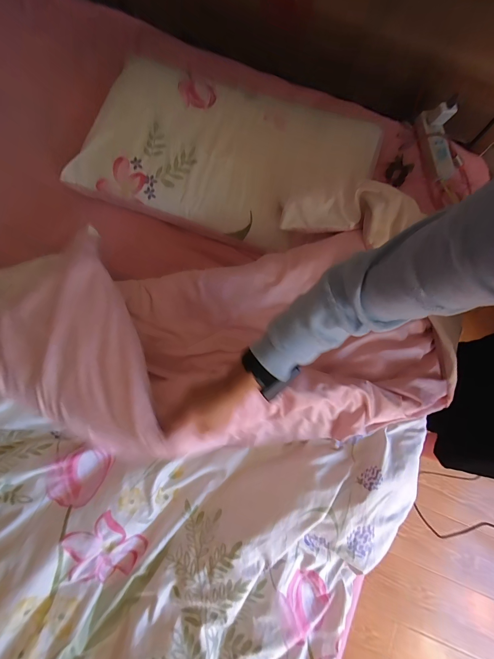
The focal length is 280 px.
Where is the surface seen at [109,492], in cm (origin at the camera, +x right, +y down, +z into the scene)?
(-25.2, 29.8, 51.7)

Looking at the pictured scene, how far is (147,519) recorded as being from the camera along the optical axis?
535 millimetres

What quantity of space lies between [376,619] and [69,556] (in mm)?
917

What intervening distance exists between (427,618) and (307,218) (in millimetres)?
1231

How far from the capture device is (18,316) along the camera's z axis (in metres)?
0.488

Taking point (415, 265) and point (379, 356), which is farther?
point (379, 356)

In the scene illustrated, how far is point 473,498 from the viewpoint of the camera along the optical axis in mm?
950

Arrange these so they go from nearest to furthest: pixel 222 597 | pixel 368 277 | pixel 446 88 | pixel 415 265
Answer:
pixel 415 265
pixel 368 277
pixel 222 597
pixel 446 88

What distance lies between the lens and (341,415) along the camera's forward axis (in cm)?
57.4

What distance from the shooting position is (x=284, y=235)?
68.3cm

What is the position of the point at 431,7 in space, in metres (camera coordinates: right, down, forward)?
(0.395, -0.689, 0.605)

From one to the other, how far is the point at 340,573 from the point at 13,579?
0.604m

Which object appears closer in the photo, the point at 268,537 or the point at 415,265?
the point at 415,265

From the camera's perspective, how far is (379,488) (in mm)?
540

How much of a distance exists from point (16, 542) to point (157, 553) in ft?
0.821

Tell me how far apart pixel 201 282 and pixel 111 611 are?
65.4 cm

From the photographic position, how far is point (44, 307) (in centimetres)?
49.8

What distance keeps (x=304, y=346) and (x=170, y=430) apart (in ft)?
0.745

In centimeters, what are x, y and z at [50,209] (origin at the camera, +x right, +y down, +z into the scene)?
(-51.6, -31.4, 74.1)

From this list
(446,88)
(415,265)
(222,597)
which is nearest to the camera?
(415,265)

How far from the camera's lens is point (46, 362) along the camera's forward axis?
0.485 meters

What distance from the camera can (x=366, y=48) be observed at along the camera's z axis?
2.313 ft
